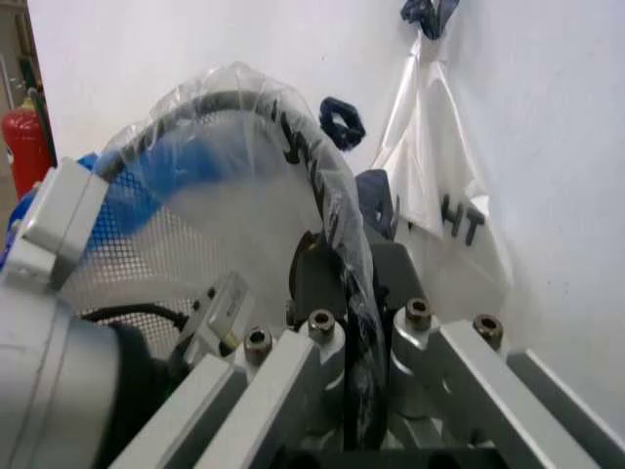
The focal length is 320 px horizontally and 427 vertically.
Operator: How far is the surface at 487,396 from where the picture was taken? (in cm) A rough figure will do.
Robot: 6 centimeters
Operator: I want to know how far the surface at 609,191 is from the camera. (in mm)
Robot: 307 millimeters
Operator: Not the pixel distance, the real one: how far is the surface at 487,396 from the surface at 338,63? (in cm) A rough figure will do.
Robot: 38 centimeters
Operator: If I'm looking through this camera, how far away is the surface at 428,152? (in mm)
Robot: 349 millimeters
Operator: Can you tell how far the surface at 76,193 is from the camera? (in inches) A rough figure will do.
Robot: 7 inches
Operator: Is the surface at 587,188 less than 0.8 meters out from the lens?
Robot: yep
